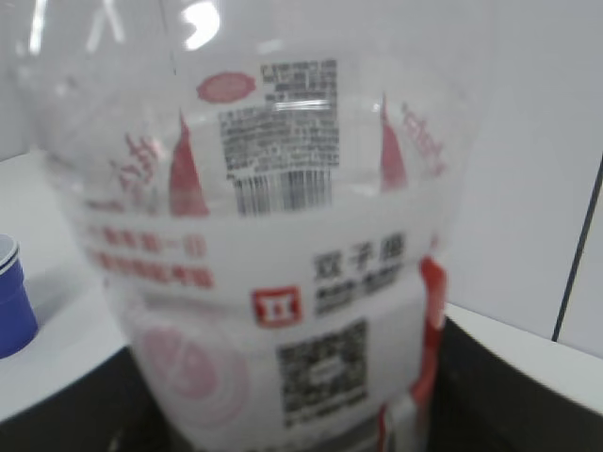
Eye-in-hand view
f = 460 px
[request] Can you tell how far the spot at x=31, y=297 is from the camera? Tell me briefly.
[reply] The spot at x=31, y=297 is at a depth of 0.452 m.
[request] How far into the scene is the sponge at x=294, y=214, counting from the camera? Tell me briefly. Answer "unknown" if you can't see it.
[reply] unknown
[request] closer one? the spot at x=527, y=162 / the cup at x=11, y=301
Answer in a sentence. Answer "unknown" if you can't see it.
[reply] From the camera's viewpoint, the closer of the spot at x=527, y=162 and the cup at x=11, y=301 is the spot at x=527, y=162.
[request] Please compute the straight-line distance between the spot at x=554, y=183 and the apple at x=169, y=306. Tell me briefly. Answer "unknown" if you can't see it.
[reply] unknown
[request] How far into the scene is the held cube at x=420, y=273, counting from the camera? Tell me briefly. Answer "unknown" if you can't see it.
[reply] unknown
